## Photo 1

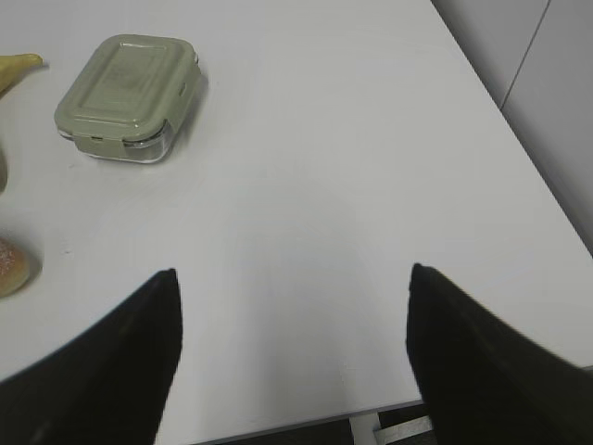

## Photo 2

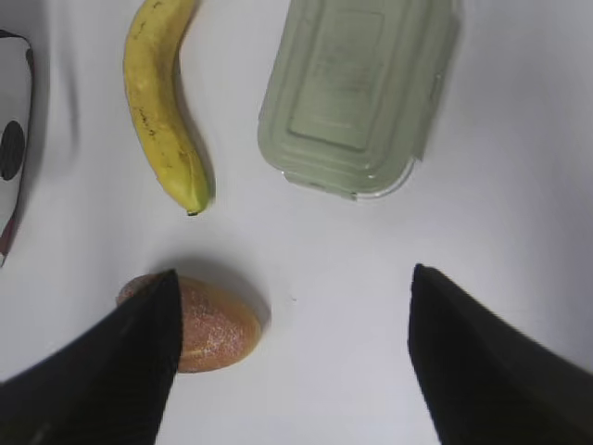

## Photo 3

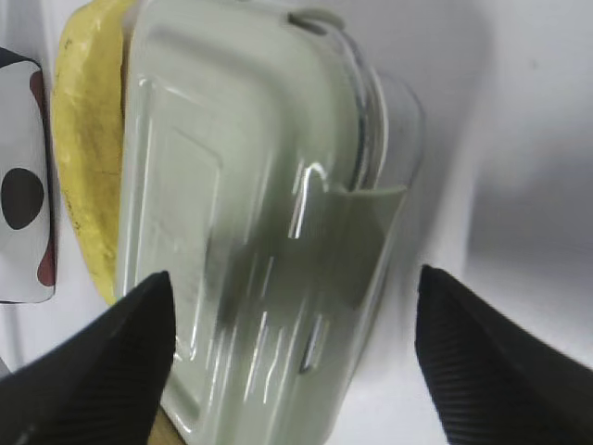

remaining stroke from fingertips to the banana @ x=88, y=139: 6.7 inches
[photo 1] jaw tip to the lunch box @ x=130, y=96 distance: 13.6 inches
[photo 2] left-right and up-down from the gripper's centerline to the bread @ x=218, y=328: left 1.9 inches and down 5.0 inches
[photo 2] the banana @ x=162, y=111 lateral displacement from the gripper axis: left 3.9 inches
